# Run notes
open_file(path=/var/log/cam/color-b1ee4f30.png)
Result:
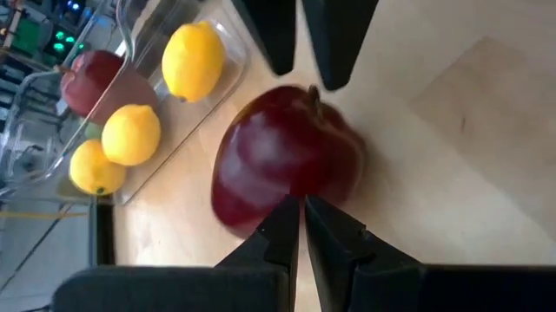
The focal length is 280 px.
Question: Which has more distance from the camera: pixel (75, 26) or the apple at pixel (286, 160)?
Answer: Pixel (75, 26).

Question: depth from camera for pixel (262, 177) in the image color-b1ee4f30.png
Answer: 0.120 meters.

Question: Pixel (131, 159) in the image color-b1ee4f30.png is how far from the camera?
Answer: 0.280 meters.

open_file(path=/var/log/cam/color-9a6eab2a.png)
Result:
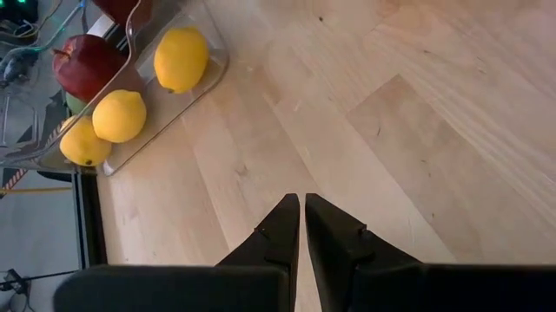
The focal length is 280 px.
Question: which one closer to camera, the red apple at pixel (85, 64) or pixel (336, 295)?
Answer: Pixel (336, 295).

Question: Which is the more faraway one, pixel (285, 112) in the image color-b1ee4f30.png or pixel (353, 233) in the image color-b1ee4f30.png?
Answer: Pixel (285, 112) in the image color-b1ee4f30.png.

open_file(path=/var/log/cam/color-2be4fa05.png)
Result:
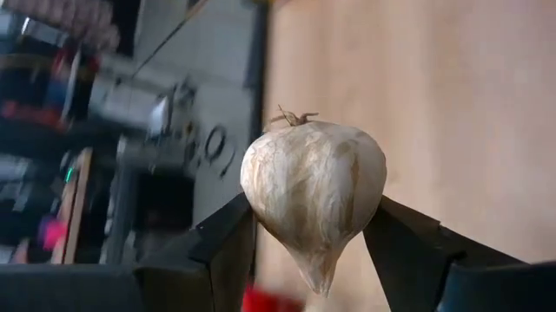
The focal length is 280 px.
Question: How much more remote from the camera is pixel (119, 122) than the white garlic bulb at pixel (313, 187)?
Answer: 3.123 meters.

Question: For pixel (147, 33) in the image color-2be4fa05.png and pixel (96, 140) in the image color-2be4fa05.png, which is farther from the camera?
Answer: Pixel (147, 33) in the image color-2be4fa05.png.

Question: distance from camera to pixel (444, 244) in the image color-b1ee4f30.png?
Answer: 0.123 meters.

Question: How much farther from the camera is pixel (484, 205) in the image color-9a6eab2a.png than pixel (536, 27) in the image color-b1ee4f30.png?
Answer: 0.032 meters.

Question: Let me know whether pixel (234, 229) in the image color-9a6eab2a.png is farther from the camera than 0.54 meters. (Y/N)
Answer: N.

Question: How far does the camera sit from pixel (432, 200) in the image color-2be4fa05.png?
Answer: 0.309 meters.

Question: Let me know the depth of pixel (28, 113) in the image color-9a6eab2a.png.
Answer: 0.331 meters.

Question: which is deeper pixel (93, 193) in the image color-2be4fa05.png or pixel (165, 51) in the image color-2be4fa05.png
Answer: Pixel (165, 51) in the image color-2be4fa05.png.

